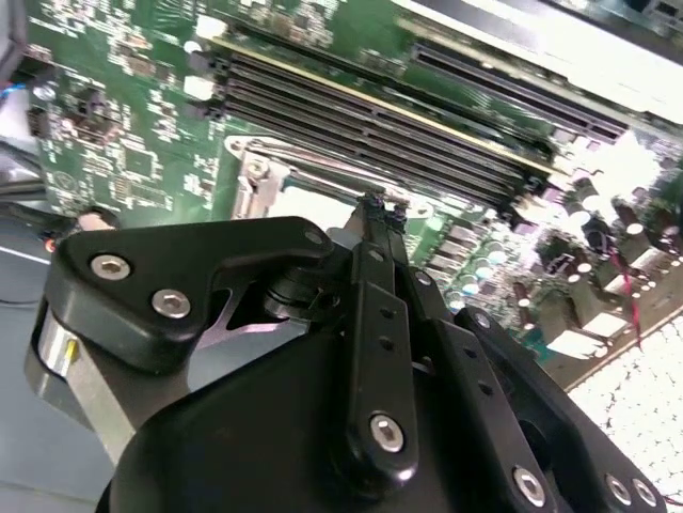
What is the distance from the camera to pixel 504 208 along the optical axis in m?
0.194

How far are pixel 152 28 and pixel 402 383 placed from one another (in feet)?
0.548

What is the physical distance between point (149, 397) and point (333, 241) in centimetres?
7.1

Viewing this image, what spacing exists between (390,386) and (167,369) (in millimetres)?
38

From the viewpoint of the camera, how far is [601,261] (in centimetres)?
21.7

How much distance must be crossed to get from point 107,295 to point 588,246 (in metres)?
0.209

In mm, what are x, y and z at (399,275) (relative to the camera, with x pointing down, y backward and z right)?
(6, -125, 18)

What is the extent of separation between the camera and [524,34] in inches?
3.56

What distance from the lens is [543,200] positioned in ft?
0.590

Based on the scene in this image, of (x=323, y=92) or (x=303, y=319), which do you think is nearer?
(x=303, y=319)

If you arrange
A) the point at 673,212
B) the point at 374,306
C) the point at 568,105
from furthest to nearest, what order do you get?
the point at 673,212 > the point at 568,105 > the point at 374,306

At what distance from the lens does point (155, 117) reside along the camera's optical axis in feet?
0.627

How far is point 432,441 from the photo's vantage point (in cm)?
7.4

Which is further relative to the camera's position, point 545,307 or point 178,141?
point 545,307

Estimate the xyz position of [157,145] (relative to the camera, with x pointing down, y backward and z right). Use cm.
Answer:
(-5.2, -20.1, -8.7)

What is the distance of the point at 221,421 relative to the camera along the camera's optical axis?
6.1cm

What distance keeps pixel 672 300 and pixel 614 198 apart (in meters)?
0.053

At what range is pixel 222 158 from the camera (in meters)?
0.202

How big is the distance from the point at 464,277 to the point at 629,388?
92mm

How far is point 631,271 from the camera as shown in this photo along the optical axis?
0.201 meters

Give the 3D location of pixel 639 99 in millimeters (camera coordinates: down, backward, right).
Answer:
(-35, -96, 69)

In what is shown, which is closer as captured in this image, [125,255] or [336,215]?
[125,255]

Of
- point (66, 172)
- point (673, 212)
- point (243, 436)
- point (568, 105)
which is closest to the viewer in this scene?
point (243, 436)
